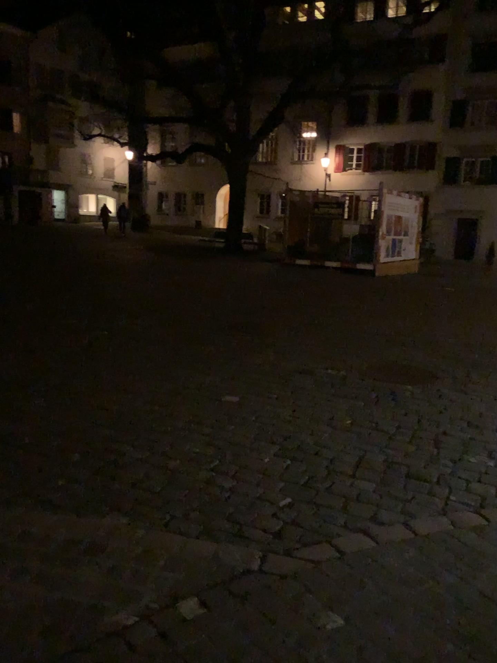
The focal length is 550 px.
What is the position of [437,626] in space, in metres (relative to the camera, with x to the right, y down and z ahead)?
(0.68, 1.09, 1.97)

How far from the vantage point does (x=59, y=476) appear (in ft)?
9.91

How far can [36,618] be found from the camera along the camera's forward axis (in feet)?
6.40

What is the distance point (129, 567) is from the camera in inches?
89.4

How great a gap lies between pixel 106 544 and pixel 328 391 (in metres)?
2.67

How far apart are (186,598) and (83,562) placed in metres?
0.49

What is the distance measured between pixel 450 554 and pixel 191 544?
3.77ft

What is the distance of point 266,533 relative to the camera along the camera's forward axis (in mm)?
2590

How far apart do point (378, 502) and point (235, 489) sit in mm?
761

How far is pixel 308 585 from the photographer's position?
220 centimetres

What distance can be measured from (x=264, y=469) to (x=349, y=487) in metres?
0.51

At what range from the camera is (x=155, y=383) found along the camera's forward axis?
4.70 m

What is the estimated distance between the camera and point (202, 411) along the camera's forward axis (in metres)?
4.11

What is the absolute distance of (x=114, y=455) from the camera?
3314 millimetres

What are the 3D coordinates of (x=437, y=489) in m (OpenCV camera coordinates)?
(1.05, 0.91, 3.03)

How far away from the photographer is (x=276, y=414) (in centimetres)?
414

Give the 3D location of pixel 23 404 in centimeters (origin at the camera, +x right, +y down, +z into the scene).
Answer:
(-166, 59, 406)
